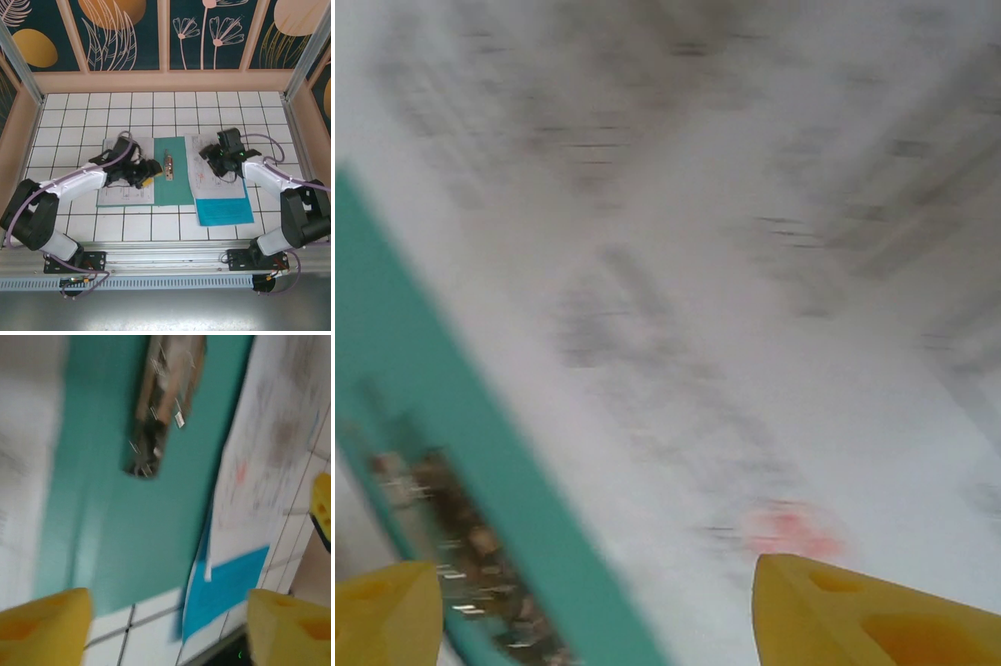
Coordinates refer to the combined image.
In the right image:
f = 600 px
end effector lateral offset to the metal clip seen at (468,583) ... left: 5.0 centimeters
approach-axis distance from the jaw tips to the metal clip seen at (468,583) ... 11.6 centimeters
